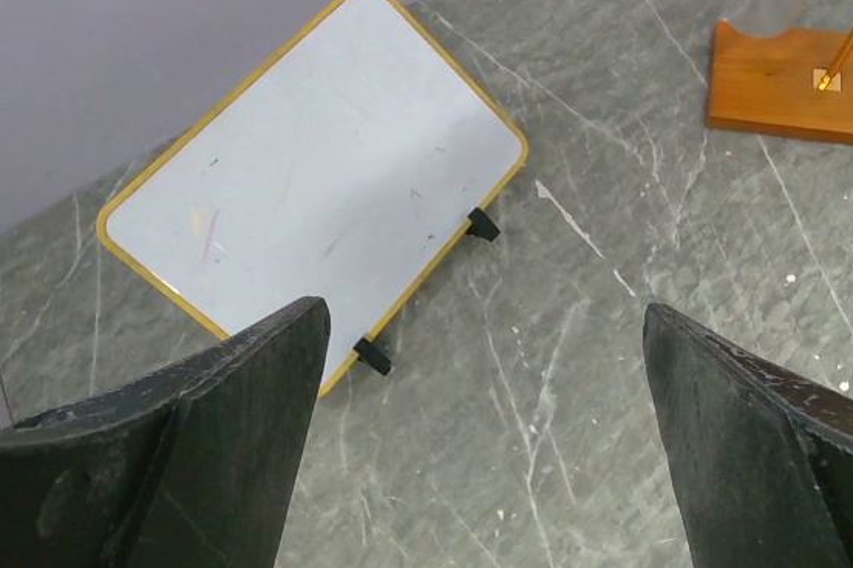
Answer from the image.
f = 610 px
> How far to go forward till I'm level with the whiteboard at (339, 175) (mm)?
273
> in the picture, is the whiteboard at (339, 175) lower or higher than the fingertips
higher
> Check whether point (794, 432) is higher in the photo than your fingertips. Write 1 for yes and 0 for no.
0
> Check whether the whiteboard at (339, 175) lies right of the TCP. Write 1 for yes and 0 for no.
0
